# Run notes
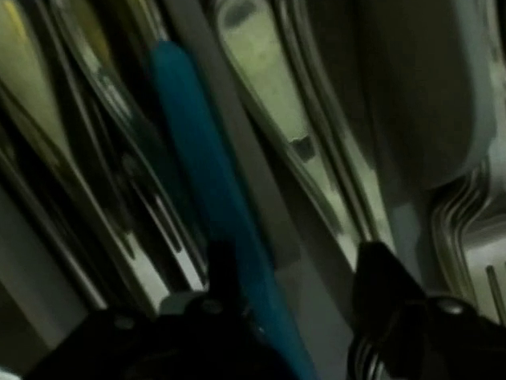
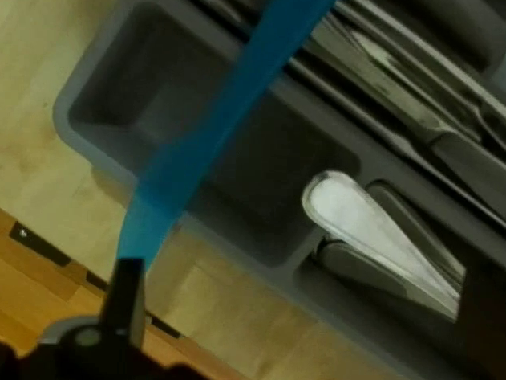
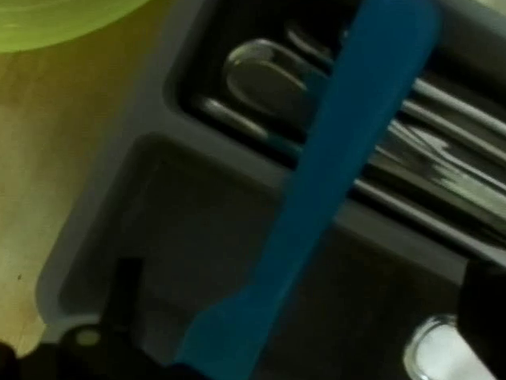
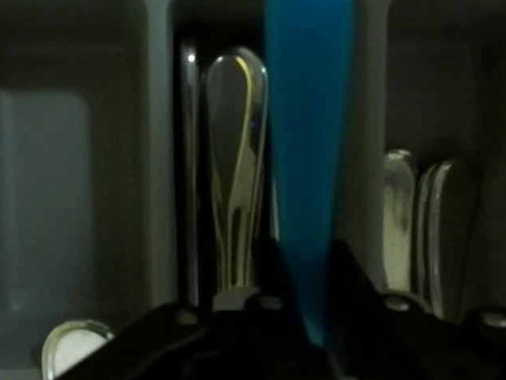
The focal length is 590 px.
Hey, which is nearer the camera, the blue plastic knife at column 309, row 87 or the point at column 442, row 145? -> the blue plastic knife at column 309, row 87
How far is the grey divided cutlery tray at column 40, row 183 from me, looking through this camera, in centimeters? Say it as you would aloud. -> twenty centimetres
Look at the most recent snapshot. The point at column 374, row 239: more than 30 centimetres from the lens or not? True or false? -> false
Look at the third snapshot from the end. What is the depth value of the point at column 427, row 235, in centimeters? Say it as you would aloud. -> twenty-five centimetres
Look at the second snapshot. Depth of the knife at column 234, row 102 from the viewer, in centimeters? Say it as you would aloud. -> twenty-three centimetres
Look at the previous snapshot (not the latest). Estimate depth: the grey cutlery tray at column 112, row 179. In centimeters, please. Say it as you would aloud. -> sixteen centimetres
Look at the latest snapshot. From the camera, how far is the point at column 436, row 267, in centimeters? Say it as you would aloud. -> twenty-two centimetres
